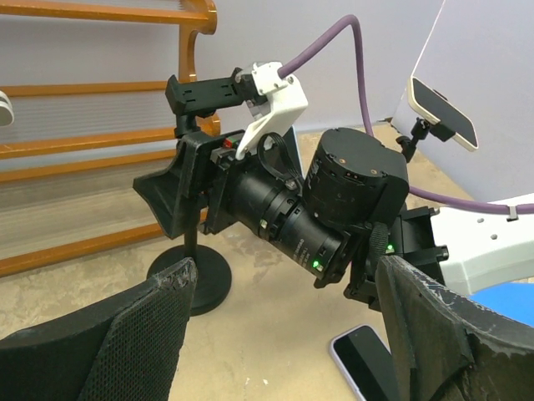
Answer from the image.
1. Which way is the stand @ (212, 290) from the gripper, left or right? Reply in plain English.
Should be left.
2. How far ahead along the tool axis is the phone @ (360, 352) from the TCP? Use cm. Reply in plain English.
9.3 centimeters.
3. With 8.3 centimeters more along my pointing direction, would I still be short of the stand @ (212, 290)? Answer yes or no.
Yes
